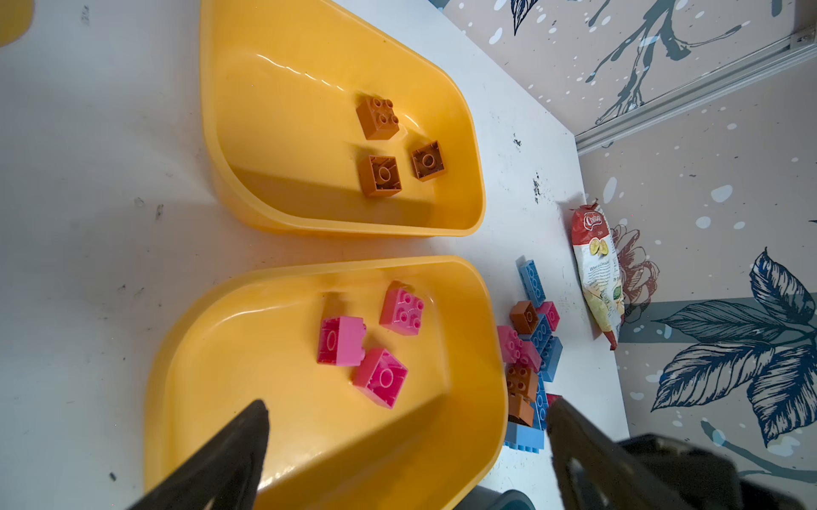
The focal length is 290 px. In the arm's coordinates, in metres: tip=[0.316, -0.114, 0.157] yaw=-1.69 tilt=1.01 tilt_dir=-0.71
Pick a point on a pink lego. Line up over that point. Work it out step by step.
Pink lego: pixel (341, 351)
Spot straight below the gripper: (271, 379)
Offset right in the picture: about 0.034 m
Offset up in the picture: about 0.017 m
Picture right, in the arm's axes = (cos(yaw), sin(yaw)) = (cos(-1.69), sin(-1.69)) = (-0.119, -0.993)
Picture up, in the arm's axes = (-sin(yaw), cos(yaw)) = (0.993, -0.119)
Move = offset right * picture right + offset up * picture up = 0.034 * (-0.119, -0.993) + 0.017 * (0.993, -0.119) = (0.013, -0.036) m
New position = tip + move = (0.316, -0.114) + (0.013, -0.036) = (0.329, -0.150) m
Length of the move = sqrt(0.013^2 + (-0.036)^2) = 0.038 m
Lined up before the move (within 0.02 m)? 0.038 >= 0.02, so no
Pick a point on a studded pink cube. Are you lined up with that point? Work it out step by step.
Studded pink cube: pixel (401, 315)
Spot straight below the gripper: (271, 379)
Offset right in the picture: about 0.098 m
Offset up in the picture: about 0.044 m
Picture right, in the arm's axes = (cos(yaw), sin(yaw)) = (cos(-1.69), sin(-1.69)) = (-0.119, -0.993)
Picture up, in the arm's axes = (-sin(yaw), cos(yaw)) = (0.993, -0.119)
Move = offset right * picture right + offset up * picture up = 0.098 * (-0.119, -0.993) + 0.044 * (0.993, -0.119) = (0.032, -0.103) m
New position = tip + move = (0.316, -0.114) + (0.032, -0.103) = (0.348, -0.217) m
Length of the move = sqrt(0.032^2 + (-0.103)^2) = 0.108 m
Lined up (within 0.02 m)? 0.108 >= 0.02, so no
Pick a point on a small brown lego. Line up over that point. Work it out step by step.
Small brown lego: pixel (375, 114)
Spot straight below the gripper: (271, 379)
Offset right in the picture: about 0.060 m
Offset up in the picture: about 0.224 m
Picture right, in the arm's axes = (cos(yaw), sin(yaw)) = (cos(-1.69), sin(-1.69)) = (-0.119, -0.993)
Picture up, in the arm's axes = (-sin(yaw), cos(yaw)) = (0.993, -0.119)
Move = offset right * picture right + offset up * picture up = 0.060 * (-0.119, -0.993) + 0.224 * (0.993, -0.119) = (0.215, -0.086) m
New position = tip + move = (0.316, -0.114) + (0.215, -0.086) = (0.531, -0.200) m
Length of the move = sqrt(0.215^2 + (-0.086)^2) = 0.232 m
Lined up before the move (within 0.02 m)? 0.232 >= 0.02, so no
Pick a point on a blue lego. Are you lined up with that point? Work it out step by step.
Blue lego: pixel (532, 282)
Spot straight below the gripper: (271, 379)
Offset right in the picture: about 0.360 m
Offset up in the picture: about 0.107 m
Picture right, in the arm's axes = (cos(yaw), sin(yaw)) = (cos(-1.69), sin(-1.69)) = (-0.119, -0.993)
Picture up, in the arm's axes = (-sin(yaw), cos(yaw)) = (0.993, -0.119)
Move = offset right * picture right + offset up * picture up = 0.360 * (-0.119, -0.993) + 0.107 * (0.993, -0.119) = (0.063, -0.370) m
New position = tip + move = (0.316, -0.114) + (0.063, -0.370) = (0.379, -0.484) m
Length of the move = sqrt(0.063^2 + (-0.370)^2) = 0.375 m
Lined up (within 0.02 m)? 0.375 >= 0.02, so no
